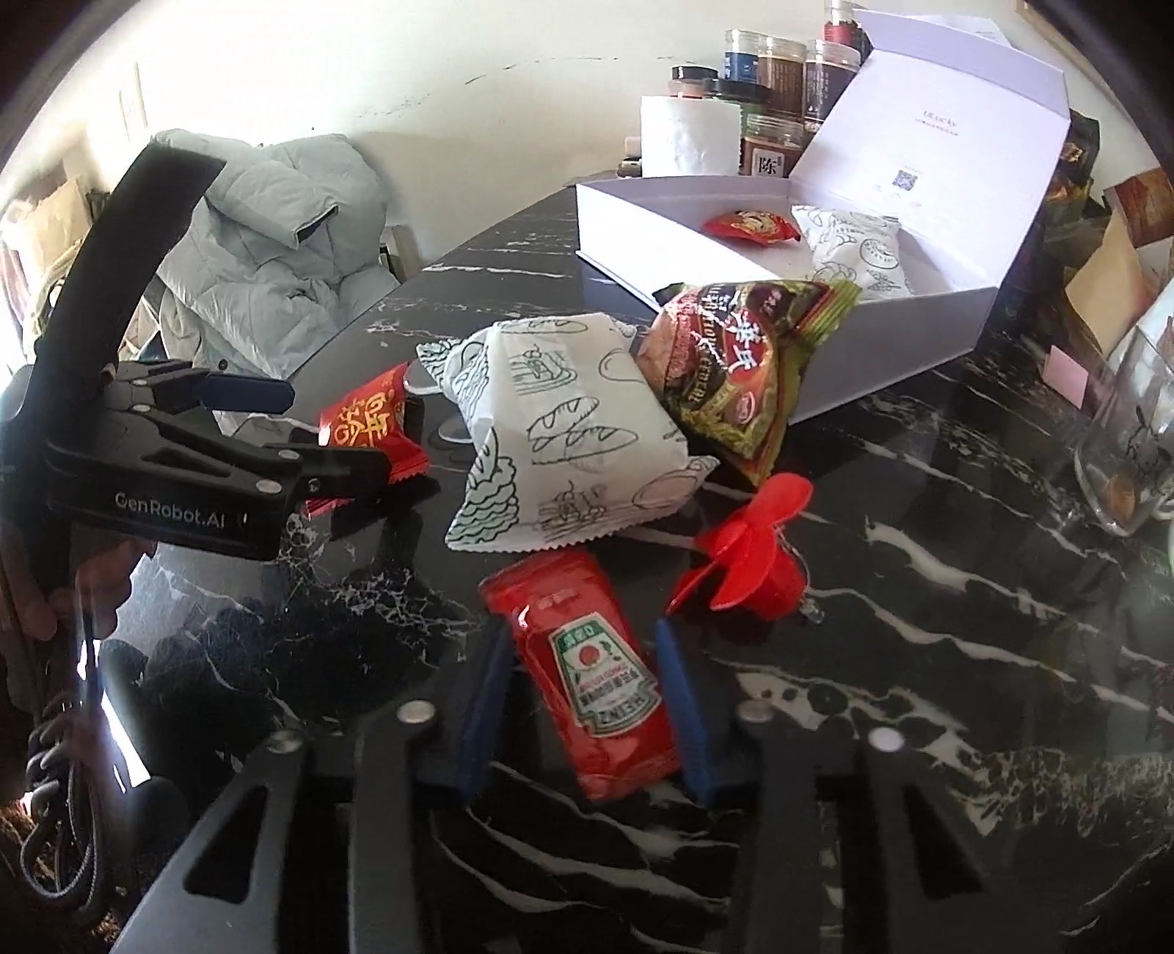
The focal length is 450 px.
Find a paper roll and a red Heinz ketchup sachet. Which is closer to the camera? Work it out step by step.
Paper roll: pixel (687, 137), depth ~ 27.6 cm
Red Heinz ketchup sachet: pixel (577, 647), depth ~ 12.2 cm
Depths: 12.2 < 27.6
Closer to the camera: red Heinz ketchup sachet
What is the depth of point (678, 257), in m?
0.203
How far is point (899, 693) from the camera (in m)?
0.110
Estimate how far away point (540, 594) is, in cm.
13.2
